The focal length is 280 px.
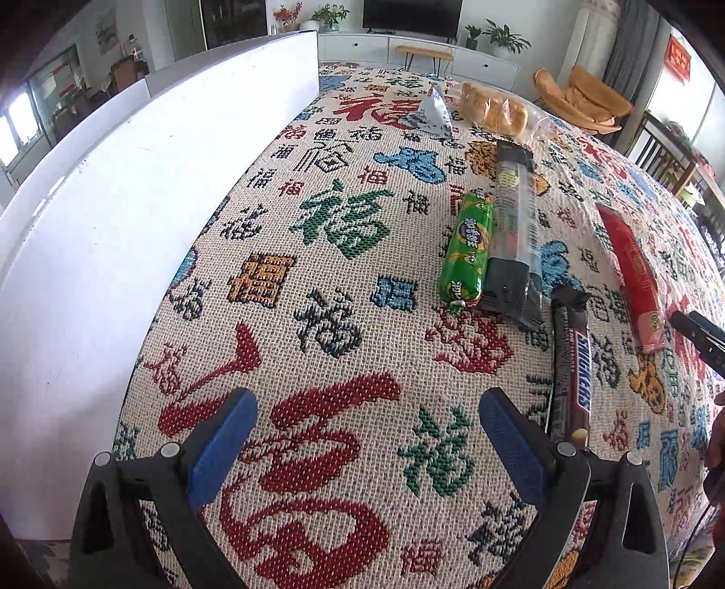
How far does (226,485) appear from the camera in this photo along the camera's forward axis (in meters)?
0.097

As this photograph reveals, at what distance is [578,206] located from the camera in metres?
0.202

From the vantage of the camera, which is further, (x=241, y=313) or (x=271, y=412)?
(x=241, y=313)

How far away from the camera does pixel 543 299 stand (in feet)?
0.493

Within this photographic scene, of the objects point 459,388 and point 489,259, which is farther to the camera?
point 489,259

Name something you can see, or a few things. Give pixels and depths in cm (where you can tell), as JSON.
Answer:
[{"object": "white board", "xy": [136, 190]}, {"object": "patterned tablecloth", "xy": [345, 254], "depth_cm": 15.8}]

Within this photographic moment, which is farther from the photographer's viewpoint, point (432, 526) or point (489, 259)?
point (489, 259)

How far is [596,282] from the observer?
160 millimetres

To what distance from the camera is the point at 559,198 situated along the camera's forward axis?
20.4cm

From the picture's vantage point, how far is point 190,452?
0.062m

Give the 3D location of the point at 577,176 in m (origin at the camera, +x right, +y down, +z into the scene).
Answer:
(0.259, -0.167, 0.238)

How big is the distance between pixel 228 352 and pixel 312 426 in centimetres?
5.7

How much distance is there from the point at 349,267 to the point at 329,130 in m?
0.172

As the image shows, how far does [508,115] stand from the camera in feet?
0.748

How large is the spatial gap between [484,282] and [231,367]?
0.135 metres

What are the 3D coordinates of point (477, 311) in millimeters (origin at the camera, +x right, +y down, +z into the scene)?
(61, 0, 145)

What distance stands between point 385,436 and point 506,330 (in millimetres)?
85

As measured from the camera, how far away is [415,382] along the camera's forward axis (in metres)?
0.125
